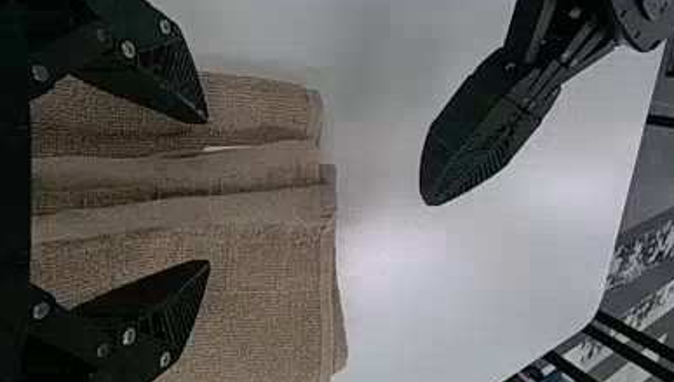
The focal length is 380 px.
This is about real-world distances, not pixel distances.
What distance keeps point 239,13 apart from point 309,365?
221mm

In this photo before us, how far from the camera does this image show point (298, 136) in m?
0.237

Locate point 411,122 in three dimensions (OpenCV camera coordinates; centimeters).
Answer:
(5.9, -5.4, 29.7)

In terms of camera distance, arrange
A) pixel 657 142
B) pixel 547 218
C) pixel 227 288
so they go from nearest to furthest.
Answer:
pixel 227 288 → pixel 547 218 → pixel 657 142

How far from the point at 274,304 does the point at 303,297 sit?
19 millimetres

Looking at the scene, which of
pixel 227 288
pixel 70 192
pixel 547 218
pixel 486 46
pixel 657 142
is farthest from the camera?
pixel 657 142

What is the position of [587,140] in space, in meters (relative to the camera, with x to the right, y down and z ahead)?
(0.285, -0.057, 0.419)

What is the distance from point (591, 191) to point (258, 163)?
0.429 m

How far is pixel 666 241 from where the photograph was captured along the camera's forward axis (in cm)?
285.5

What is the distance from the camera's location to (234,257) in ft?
0.748

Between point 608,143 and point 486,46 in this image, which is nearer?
point 486,46

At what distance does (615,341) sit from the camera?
1849 millimetres

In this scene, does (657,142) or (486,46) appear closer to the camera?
(486,46)

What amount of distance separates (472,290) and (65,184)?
1.205ft

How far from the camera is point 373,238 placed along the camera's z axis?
0.314 metres

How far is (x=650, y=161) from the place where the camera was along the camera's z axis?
2316 millimetres

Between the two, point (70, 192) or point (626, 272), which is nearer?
point (70, 192)

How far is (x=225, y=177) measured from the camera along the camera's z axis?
21.9 cm

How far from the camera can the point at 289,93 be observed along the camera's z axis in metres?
0.228

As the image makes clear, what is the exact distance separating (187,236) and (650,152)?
2906 millimetres

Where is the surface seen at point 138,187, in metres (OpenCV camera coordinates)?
(-0.104, -0.002, 0.201)

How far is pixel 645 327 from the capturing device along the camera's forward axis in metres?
3.277

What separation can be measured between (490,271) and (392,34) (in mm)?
273
